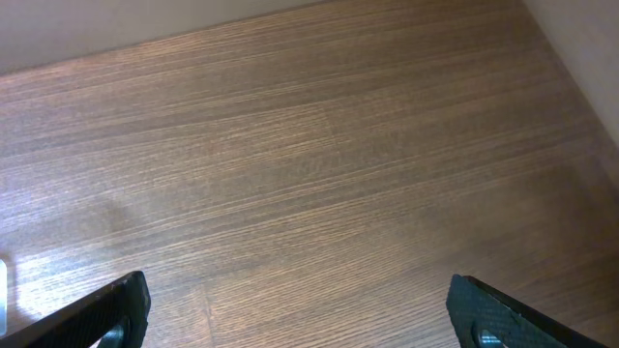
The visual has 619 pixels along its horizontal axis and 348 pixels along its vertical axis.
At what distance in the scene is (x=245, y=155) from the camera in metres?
0.339

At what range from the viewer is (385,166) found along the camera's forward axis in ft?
1.135

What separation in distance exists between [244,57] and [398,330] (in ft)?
1.119

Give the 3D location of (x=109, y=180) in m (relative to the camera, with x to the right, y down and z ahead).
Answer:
(-0.203, 0.008, 0.321)

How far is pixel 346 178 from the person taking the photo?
33.9 cm

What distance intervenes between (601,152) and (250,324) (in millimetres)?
443

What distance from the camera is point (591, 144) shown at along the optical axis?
373 millimetres

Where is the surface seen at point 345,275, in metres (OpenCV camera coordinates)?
(0.038, 0.101, 0.307)

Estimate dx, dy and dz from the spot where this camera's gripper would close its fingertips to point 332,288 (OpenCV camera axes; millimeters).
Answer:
(25, 77, 208)

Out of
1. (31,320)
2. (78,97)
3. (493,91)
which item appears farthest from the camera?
(493,91)

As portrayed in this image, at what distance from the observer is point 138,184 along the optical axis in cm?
32.2

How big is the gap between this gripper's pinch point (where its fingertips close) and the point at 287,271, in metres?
0.220

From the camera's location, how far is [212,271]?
0.301m

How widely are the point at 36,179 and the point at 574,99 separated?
0.627 metres

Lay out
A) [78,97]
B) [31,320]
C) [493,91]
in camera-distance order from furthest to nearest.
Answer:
[493,91] → [78,97] → [31,320]

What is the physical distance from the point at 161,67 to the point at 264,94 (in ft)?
0.416

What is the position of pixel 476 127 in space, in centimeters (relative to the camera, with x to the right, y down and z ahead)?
(20.1, -5.4, 37.0)

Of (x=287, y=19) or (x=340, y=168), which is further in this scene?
(x=287, y=19)

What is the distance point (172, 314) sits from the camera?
0.286 metres

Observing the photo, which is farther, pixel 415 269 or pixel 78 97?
pixel 78 97

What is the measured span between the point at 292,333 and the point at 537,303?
24.6 centimetres

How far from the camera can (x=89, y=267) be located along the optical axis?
0.294 meters

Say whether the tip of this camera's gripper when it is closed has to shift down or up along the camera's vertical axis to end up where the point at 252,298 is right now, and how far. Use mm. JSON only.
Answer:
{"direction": "down", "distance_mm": 84}

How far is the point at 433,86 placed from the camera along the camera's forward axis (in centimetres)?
38.4

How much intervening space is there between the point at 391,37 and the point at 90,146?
0.377m

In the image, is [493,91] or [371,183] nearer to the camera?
[371,183]

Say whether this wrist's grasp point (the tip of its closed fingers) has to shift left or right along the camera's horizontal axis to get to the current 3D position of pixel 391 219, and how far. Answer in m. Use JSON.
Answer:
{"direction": "right", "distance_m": 0.088}
